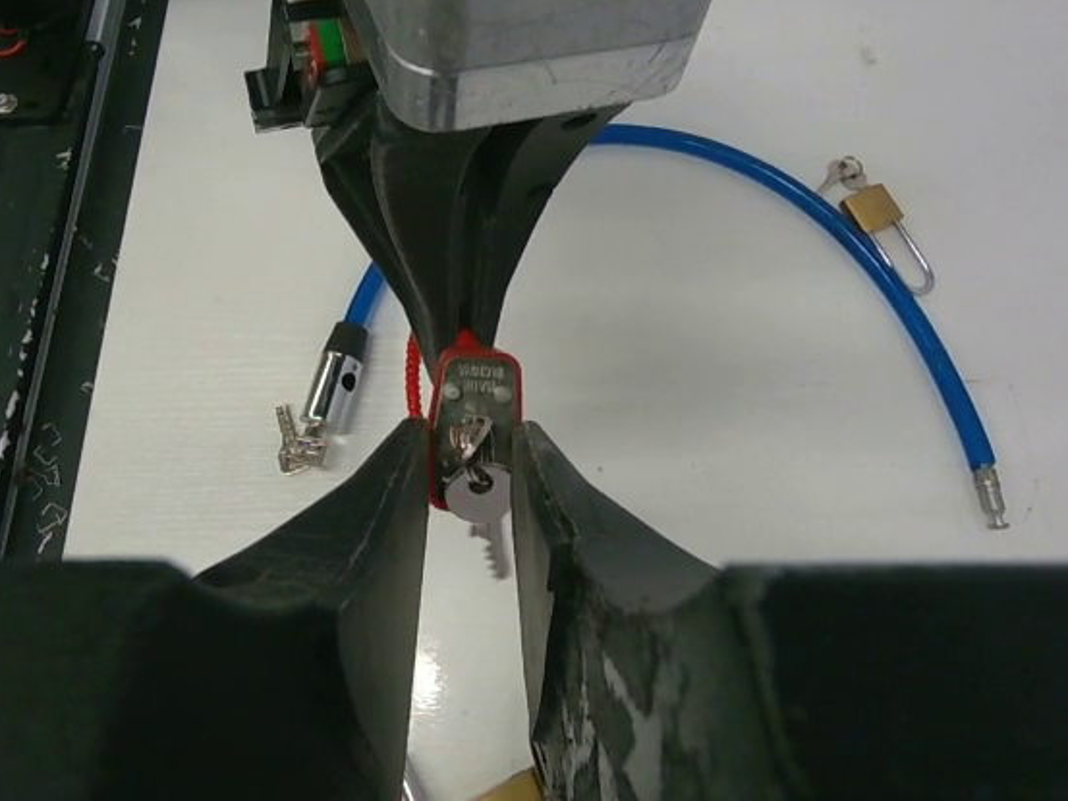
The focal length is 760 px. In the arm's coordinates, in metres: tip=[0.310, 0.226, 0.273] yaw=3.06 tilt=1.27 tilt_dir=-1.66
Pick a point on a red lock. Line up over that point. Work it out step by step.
Red lock: pixel (476, 394)
Spot straight below the gripper: (468, 441)
Offset right in the image ≈ 0.001 m
Offset up in the image ≈ 0.010 m
Image right, in the arm's axes = (cos(yaw), sin(yaw)) = (cos(3.06), sin(3.06)) = (-0.997, 0.082)
Image up, in the arm's axes = (-sin(yaw), cos(yaw)) = (-0.082, -0.997)
Move = offset right · image right + offset up · image up = 0.001 · (-0.997, 0.082) + 0.010 · (-0.082, -0.997) = (-0.002, -0.010) m
Target = tip + move = (0.310, 0.226) + (-0.002, -0.010) = (0.308, 0.216) m
Length of the move = √((-0.002)² + (-0.010)²) = 0.010 m
Lined up before the move (within 0.02 m)? 0.010 < 0.02, so yes
